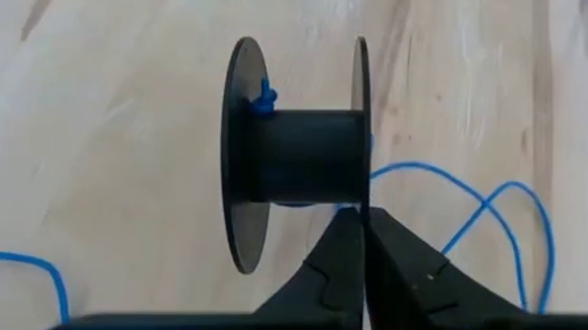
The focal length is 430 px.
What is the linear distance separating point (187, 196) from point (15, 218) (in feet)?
0.205

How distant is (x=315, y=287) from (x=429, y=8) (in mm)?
246

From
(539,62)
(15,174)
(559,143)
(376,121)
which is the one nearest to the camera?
(15,174)

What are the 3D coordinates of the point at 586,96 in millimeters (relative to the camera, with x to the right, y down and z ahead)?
(196, -46, 269)

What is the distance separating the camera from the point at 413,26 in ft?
0.832

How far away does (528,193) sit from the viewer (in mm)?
228

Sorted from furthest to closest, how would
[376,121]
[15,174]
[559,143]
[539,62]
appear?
[539,62] > [559,143] > [376,121] > [15,174]

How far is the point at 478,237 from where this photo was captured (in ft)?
0.688

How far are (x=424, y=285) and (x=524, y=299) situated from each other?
0.174 metres

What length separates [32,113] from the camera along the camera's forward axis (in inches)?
7.13

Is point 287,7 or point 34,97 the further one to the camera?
point 287,7

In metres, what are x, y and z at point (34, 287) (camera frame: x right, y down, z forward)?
(-0.093, 0.044, 0.158)

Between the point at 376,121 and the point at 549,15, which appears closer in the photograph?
the point at 376,121

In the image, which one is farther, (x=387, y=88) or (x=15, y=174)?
(x=387, y=88)

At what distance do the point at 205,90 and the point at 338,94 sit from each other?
0.068m

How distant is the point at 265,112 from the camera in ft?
0.358

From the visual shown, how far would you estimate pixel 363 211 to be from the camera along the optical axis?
0.330ft

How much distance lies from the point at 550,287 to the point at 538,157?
0.248ft

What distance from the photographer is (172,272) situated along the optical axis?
0.171 m

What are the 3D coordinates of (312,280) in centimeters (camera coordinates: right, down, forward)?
(0.3, 1.8, 6.8)

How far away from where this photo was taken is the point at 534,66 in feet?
0.878

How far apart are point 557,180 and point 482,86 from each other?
0.232 ft

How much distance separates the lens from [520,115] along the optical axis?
249mm
